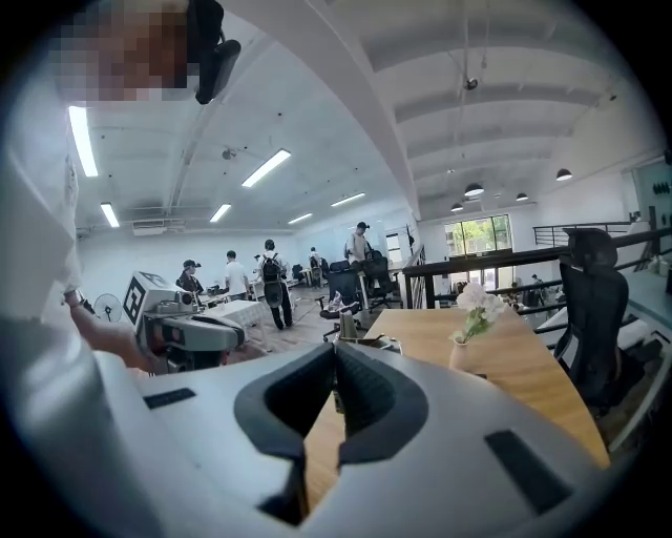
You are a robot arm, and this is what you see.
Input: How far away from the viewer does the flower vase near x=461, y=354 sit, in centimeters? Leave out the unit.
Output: 36
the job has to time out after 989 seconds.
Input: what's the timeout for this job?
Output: the timeout is 989 seconds.
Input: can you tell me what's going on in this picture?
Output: a fisheye view from a gripper shows a wooden table with white flowers on it in a bright, open workspace, with several people standing around in the background.
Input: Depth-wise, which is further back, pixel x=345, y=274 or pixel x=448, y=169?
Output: pixel x=448, y=169
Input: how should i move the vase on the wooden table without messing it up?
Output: grip it gently around its body and keep it upright so the flowers don't spill out.
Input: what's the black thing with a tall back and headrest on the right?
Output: an office chair
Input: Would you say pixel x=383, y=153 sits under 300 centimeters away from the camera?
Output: yes
